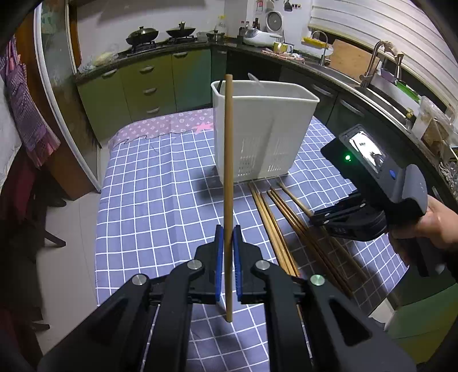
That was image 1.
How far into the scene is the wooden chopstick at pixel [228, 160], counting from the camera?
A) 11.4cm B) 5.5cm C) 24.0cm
A) 11.4cm
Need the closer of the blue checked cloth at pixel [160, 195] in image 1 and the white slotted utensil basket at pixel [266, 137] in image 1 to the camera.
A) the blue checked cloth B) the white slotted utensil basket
B) the white slotted utensil basket
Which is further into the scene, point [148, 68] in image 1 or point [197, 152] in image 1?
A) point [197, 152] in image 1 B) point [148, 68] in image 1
B) point [148, 68] in image 1
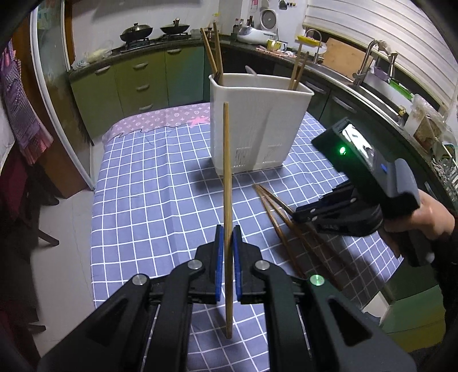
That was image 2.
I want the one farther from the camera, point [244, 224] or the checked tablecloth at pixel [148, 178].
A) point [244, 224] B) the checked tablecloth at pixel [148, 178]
B) the checked tablecloth at pixel [148, 178]
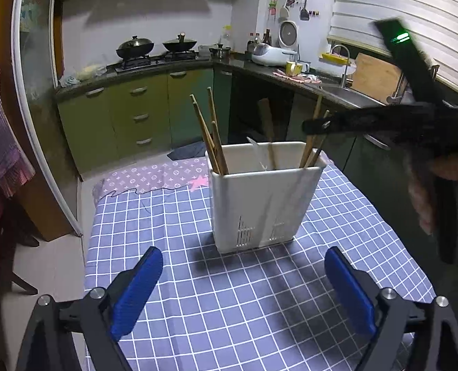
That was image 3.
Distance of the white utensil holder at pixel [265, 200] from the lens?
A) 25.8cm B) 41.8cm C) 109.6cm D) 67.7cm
A) 25.8cm
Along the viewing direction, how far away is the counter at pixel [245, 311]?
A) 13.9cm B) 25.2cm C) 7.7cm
B) 25.2cm
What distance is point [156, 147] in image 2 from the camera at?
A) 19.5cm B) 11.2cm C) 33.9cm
C) 33.9cm
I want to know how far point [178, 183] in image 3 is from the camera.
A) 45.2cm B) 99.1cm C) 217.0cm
A) 45.2cm
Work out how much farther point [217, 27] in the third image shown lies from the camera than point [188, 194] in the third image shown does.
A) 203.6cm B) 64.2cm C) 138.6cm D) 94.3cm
C) 138.6cm
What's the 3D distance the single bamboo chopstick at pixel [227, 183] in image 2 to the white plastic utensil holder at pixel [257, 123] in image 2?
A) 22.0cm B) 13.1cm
B) 13.1cm
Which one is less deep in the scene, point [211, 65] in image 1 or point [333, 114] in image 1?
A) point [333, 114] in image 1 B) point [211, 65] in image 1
A) point [333, 114] in image 1
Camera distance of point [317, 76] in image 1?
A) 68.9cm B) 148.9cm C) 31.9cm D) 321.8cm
A) 68.9cm
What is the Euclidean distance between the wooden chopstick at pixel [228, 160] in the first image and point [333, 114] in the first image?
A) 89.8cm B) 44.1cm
A) 89.8cm
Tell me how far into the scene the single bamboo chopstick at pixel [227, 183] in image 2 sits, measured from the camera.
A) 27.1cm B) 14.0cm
B) 14.0cm
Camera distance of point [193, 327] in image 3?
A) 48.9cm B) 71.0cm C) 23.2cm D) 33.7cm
C) 23.2cm
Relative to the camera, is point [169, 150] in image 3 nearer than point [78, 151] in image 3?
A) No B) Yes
A) No
